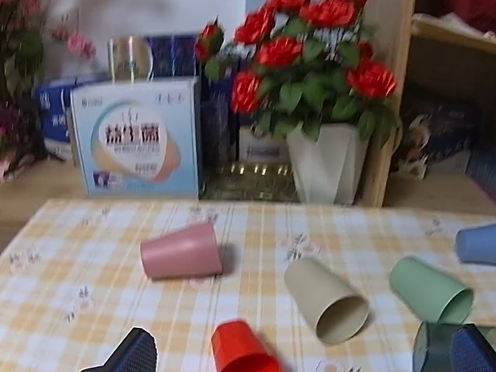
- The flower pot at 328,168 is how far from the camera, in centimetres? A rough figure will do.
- 67 cm
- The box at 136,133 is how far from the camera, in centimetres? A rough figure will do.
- 67 cm
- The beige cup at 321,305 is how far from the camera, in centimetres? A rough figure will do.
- 39 cm
